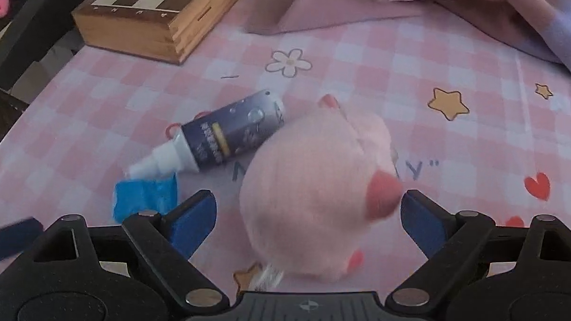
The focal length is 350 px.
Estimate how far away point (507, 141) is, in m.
0.25
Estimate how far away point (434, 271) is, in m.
0.06
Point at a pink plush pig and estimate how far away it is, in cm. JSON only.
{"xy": [322, 179], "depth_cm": 14.9}
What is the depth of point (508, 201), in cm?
21.6
